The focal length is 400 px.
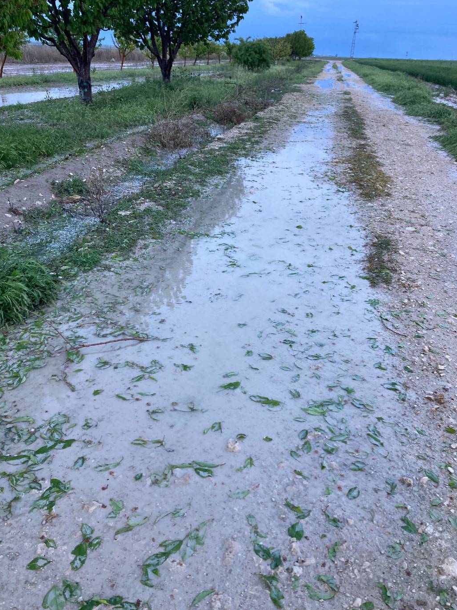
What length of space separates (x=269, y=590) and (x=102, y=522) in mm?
1105

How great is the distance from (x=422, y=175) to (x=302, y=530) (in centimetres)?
966

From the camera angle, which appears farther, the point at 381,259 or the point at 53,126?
the point at 53,126

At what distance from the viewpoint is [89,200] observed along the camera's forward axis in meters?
7.05

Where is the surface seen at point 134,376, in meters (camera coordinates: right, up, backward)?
(-0.88, -0.67, -3.75)

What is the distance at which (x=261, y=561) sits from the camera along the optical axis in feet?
7.88

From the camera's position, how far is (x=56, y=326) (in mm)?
4343

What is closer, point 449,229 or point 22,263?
point 22,263

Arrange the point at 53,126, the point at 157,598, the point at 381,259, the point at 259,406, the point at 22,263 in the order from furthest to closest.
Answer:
the point at 53,126 → the point at 381,259 → the point at 22,263 → the point at 259,406 → the point at 157,598

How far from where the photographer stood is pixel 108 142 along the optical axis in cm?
1016

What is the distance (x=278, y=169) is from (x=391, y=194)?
292cm

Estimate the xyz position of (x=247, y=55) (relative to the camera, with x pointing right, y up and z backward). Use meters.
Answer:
(1.46, 19.12, -31.03)

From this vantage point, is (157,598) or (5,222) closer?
(157,598)

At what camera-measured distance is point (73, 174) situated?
8.20 meters

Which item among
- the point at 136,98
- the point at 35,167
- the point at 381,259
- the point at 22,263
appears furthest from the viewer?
the point at 136,98

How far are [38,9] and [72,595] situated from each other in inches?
582

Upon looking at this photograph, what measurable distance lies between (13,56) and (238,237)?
8.64 m

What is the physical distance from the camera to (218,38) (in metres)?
22.5

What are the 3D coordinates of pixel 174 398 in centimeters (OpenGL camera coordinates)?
(-48, -82, -354)

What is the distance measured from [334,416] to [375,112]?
65.3 ft

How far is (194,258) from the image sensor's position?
586 centimetres

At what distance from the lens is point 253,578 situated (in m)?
2.33

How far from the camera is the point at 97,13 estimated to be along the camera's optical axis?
1318cm
